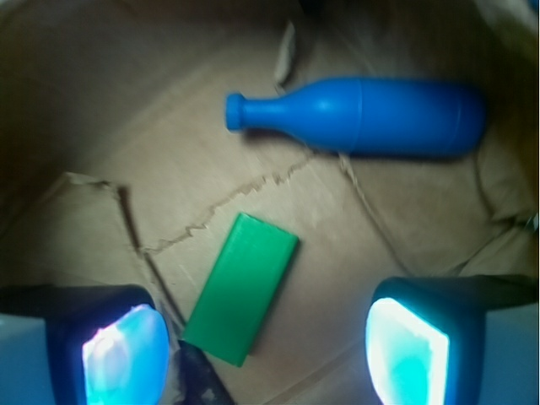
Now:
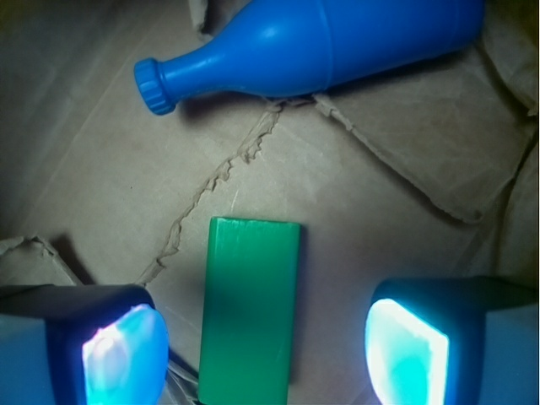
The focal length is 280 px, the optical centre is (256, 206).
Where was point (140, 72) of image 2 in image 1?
[231, 102]
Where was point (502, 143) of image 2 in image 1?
[467, 233]
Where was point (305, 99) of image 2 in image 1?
[332, 154]
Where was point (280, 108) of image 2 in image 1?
[313, 154]
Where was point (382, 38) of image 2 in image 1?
[396, 132]
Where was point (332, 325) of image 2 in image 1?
[296, 321]
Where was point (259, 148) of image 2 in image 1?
[288, 177]
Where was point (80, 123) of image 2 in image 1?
[168, 113]
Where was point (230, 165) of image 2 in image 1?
[264, 181]
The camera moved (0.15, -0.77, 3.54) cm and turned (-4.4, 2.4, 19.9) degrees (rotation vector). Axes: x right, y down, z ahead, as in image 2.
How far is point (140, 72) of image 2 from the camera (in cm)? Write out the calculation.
Match in image 1: (231, 102)
Lens distortion: small
Without the rotation = (231, 102) rotated by (4.4, -2.4, -19.9) degrees = (179, 94)
Disparity in x = 179 - 140 = 39 px
Pixels from centre = 179 - 256 = -77 px
Depth = (focal length × move right - pixels from centre × move ahead) / disparity = (280 × 0.15 - (-77) × 3.54) / 39 = (42 - (-272.58)) / 39 = 314.58 / 39 = 8.1 cm
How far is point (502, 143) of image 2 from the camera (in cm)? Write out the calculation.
Match in image 1: (467, 233)
Lens distortion: too large to triangulate
Depth by eye ≈ 9.4 cm
